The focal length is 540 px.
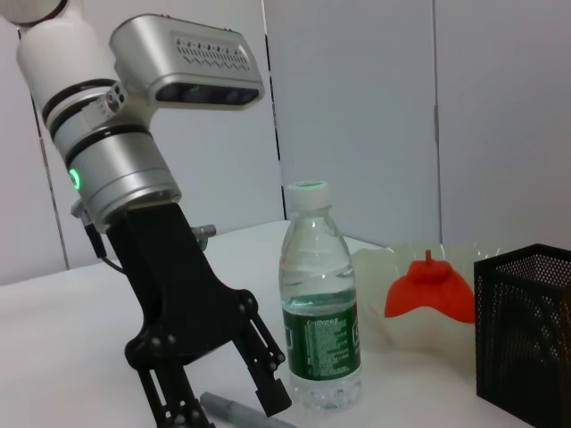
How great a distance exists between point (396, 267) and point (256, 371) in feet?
1.059

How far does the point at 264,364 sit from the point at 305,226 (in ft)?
0.368

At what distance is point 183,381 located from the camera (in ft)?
0.992

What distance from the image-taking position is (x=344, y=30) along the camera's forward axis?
2.650 feet

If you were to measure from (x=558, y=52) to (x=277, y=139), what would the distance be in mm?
581

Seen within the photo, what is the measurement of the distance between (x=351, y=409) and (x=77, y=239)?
0.622m

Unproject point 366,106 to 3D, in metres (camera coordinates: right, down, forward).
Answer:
(0.111, -0.162, 0.805)

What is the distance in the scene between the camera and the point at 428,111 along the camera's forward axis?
0.703m

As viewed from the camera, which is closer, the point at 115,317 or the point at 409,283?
the point at 409,283

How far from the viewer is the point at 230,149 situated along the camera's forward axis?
0.999 m

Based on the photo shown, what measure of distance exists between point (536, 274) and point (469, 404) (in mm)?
117

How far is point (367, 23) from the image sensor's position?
765mm

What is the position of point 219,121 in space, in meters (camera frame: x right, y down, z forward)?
(-0.130, -0.170, 0.978)

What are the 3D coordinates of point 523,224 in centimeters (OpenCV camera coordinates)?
(26.3, 1.0, 61.8)

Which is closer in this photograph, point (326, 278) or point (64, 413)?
point (326, 278)

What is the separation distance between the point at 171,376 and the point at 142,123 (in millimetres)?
158

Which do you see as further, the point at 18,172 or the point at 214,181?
the point at 214,181

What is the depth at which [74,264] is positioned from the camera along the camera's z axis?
90.0 centimetres

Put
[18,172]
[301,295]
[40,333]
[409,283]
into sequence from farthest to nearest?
[18,172] > [40,333] > [409,283] > [301,295]

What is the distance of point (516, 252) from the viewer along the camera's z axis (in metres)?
0.427

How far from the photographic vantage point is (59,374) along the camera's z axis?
1.772 ft

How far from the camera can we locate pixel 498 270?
0.390 m

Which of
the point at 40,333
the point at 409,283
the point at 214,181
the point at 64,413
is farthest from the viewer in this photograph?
the point at 214,181
